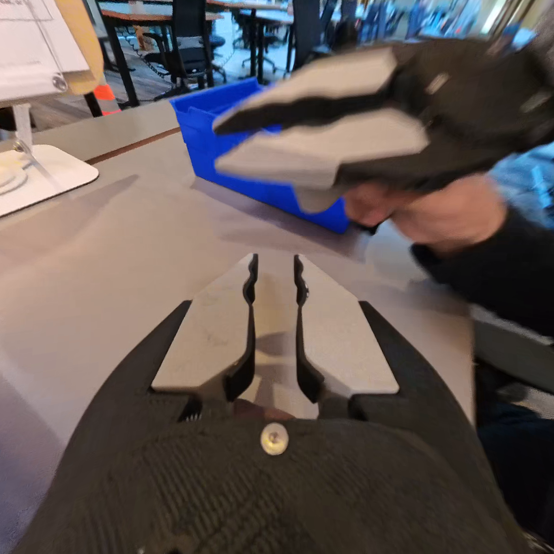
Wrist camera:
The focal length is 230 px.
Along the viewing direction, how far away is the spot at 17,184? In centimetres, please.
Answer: 31.6 cm from the camera.
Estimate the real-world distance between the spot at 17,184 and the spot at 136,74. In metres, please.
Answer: About 4.637 m apart.
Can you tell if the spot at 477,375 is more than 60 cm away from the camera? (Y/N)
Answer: N
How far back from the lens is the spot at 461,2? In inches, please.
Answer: Roughly 162.5 in.
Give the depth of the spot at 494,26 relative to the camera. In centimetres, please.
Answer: The spot at 494,26 sits about 429.1 cm away.
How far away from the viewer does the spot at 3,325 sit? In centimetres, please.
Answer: It's about 20.3 cm away.
